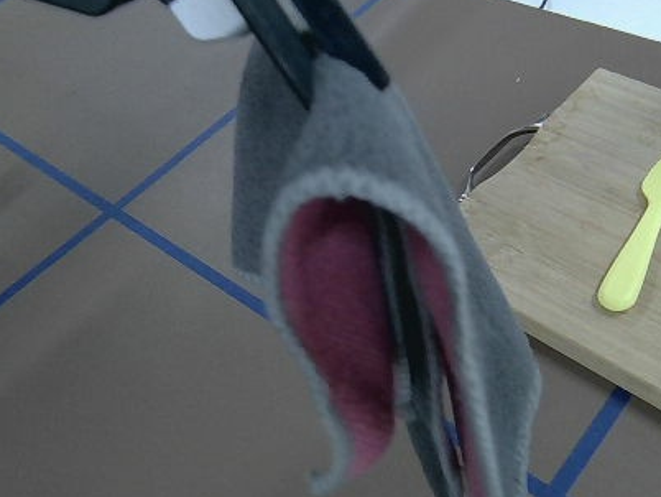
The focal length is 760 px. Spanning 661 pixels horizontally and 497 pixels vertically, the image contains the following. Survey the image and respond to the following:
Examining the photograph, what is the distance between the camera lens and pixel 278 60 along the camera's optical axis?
15.7cm

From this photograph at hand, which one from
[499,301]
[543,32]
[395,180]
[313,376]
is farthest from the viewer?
[543,32]

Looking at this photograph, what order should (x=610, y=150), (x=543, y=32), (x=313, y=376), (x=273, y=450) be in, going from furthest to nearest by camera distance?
1. (x=543, y=32)
2. (x=610, y=150)
3. (x=273, y=450)
4. (x=313, y=376)

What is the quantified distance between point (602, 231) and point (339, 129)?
0.414m

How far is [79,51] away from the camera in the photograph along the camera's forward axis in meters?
0.788

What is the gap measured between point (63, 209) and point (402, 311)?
527 mm

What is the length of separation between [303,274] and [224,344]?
38.0 cm

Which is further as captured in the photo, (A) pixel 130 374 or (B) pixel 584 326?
(A) pixel 130 374

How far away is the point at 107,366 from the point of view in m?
0.513

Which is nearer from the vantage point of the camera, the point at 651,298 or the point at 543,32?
the point at 651,298

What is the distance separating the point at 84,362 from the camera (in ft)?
1.701

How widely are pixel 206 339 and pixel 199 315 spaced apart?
23mm

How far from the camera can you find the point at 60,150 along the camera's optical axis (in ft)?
2.236

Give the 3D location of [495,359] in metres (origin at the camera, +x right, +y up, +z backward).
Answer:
(0.034, -0.023, -0.157)

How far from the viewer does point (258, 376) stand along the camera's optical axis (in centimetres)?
49.0

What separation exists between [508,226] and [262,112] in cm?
36.7

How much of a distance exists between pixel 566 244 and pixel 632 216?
4.9 cm

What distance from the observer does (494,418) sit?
0.479 feet

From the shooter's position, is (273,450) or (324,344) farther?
(273,450)

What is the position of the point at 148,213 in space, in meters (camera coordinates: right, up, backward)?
(-0.146, 0.028, -0.609)

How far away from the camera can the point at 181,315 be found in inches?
21.01

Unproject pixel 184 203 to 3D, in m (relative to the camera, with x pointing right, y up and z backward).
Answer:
(-0.117, 0.036, -0.612)

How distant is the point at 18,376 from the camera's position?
1.704 ft
